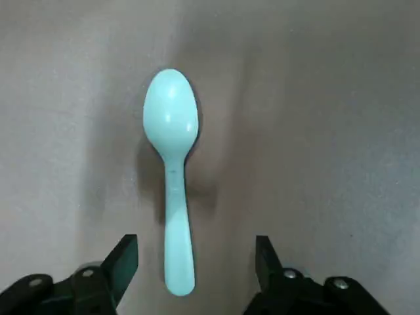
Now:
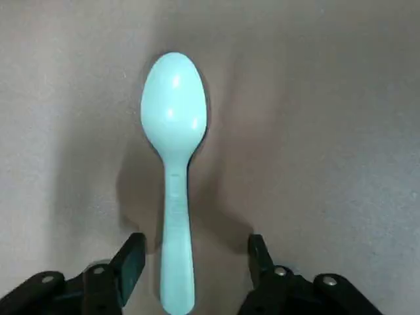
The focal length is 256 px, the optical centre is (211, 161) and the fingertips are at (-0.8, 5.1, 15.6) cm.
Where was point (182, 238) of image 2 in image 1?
[182, 223]
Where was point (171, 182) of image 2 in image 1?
[170, 177]
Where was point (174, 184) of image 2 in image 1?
[173, 179]
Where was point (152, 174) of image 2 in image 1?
[155, 170]
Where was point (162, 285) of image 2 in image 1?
[166, 265]
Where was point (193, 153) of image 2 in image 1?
[188, 153]
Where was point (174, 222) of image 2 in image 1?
[175, 211]
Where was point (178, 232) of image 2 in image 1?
[178, 219]
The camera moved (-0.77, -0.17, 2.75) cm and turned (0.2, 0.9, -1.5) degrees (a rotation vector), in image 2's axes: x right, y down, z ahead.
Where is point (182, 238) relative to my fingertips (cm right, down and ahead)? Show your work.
In image 1: (182, 223)
Lens distortion: small
With the camera's turn undone = (182, 223) rotated by (-0.2, -0.9, 1.5) degrees = (176, 223)
Shift in y = 223 - 238 = -15 px
Pixels from centre = 223 - 161 = 62 px
Depth = (focal length · move down - pixels from centre · move ahead) / shift = (256 · (-0.17) - 62 · 2.75) / (-15) = (-43.52 - 170.5) / (-15) = -214.02 / (-15) = 14.3 cm
Right of the camera = (x - centre x) · depth / focal length = (182 - 211) · 14.3 / 256 = -1.6 cm
Down from the camera = (y - centre y) · depth / focal length = (238 - 161) · 14.3 / 256 = 4.3 cm
Offset = (right, down, depth) - fingertips = (-1.6, 4.3, 14.3) - (-0.8, 5.1, 15.6) = (-0.8, -0.8, -1.3) cm
Between the fingers? yes
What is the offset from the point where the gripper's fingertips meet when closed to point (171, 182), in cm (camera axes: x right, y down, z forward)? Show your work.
In image 1: (170, 177)
Lens distortion: small
With the camera's turn undone = (170, 177) rotated by (-0.2, -0.9, 1.5) degrees = (165, 177)
Shift in x = 165 - 171 = -6 px, too small to triangulate
Depth ≈ 13.8 cm
Right of the camera = (x - centre x) · depth / focal length = (171 - 211) · 13.8 / 256 = -2.2 cm
Down from the camera = (y - centre y) · depth / focal length = (182 - 161) · 13.8 / 256 = 1.1 cm
Offset = (right, down, depth) - fingertips = (-2.2, 1.1, 13.8) - (-0.8, 5.1, 15.6) = (-1.4, -4.0, -1.8) cm
Between the fingers? no
